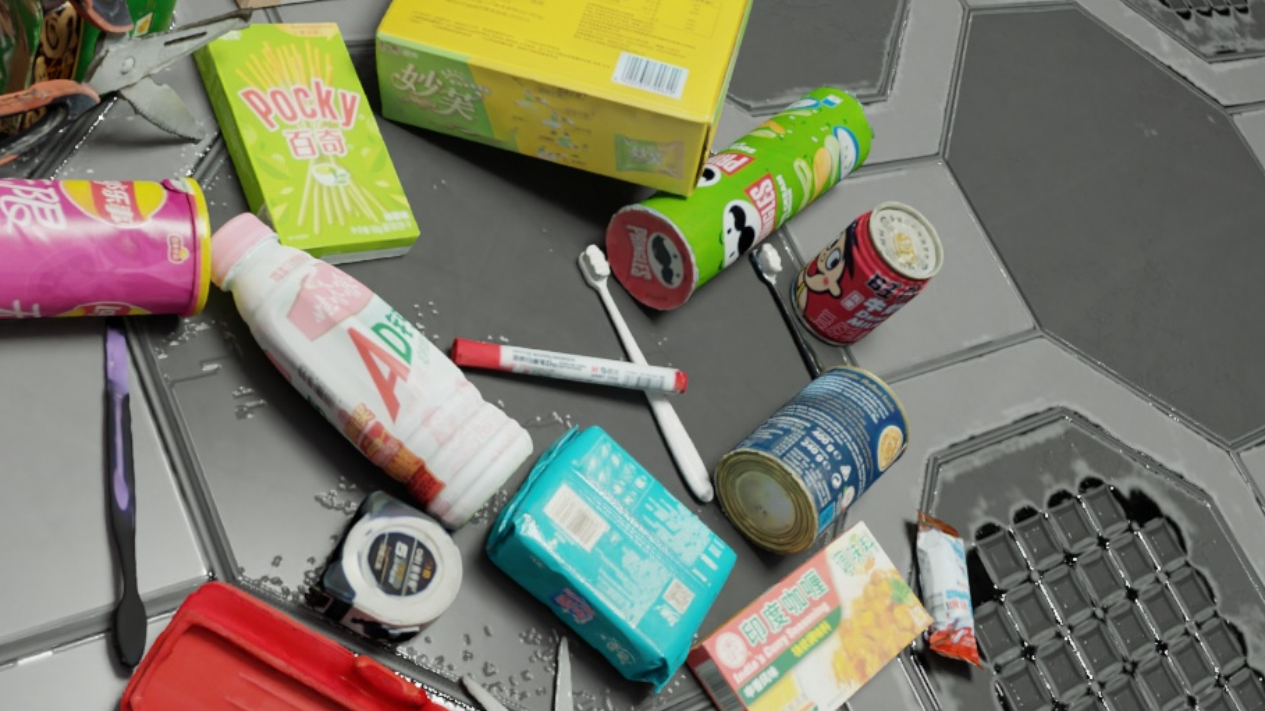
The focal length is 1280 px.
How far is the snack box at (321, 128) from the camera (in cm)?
74.9
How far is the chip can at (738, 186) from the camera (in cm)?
87.8
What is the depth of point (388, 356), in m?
0.64
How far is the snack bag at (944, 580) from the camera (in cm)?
83.0
